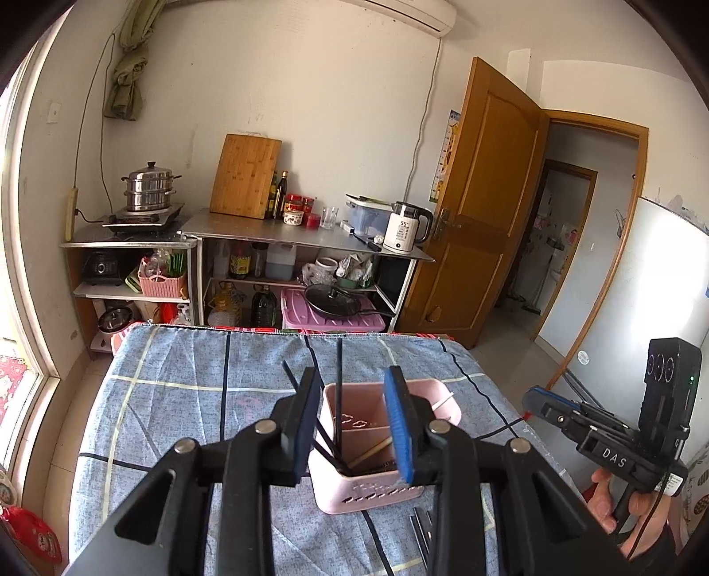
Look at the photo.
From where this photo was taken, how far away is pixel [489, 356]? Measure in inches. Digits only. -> 81.1
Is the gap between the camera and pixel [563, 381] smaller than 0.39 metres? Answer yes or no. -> no
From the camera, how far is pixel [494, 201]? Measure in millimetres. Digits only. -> 1416
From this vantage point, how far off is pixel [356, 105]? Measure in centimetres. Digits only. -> 125.0
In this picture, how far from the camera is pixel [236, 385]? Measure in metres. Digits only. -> 0.399
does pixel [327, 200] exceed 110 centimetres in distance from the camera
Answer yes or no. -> yes
